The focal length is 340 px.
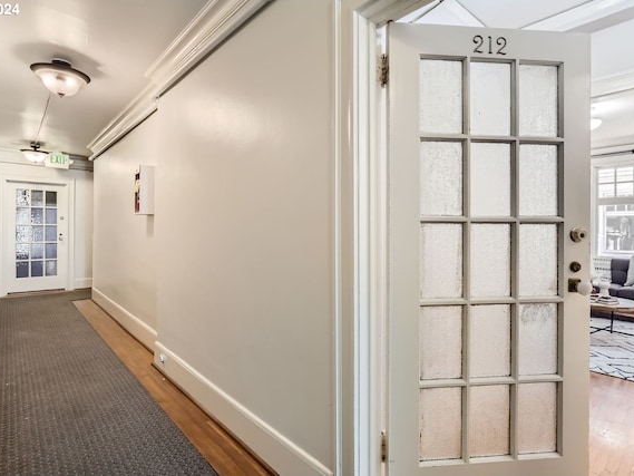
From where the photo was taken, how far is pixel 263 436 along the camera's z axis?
1.71 meters

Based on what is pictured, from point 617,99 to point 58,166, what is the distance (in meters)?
7.66

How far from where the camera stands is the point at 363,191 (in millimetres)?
1284

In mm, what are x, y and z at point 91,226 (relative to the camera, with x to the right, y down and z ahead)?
(-4361, -216, 6629)

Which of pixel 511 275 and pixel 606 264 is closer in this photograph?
pixel 511 275

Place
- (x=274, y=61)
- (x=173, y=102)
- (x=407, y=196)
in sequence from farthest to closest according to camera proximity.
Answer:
(x=173, y=102), (x=274, y=61), (x=407, y=196)

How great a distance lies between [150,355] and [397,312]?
2807 mm

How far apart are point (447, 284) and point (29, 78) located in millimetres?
3836

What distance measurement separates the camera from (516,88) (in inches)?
56.4

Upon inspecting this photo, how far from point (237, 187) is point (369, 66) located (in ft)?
3.23

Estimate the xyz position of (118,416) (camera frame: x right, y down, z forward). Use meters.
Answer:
(-1.25, 1.13, 2.15)

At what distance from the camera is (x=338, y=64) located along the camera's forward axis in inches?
51.8

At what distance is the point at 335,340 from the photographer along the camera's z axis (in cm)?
133

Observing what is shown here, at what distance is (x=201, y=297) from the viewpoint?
231 cm

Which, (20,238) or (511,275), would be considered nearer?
(511,275)

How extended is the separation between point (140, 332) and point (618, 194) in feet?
24.3

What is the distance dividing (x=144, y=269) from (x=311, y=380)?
2.73m

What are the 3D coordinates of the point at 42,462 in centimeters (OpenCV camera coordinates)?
(-138, 113, 173)

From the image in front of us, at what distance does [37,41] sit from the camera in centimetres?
242

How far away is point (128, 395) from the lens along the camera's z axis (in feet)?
7.98

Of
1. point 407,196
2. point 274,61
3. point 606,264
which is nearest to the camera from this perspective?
point 407,196

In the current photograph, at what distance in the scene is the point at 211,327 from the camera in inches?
86.2
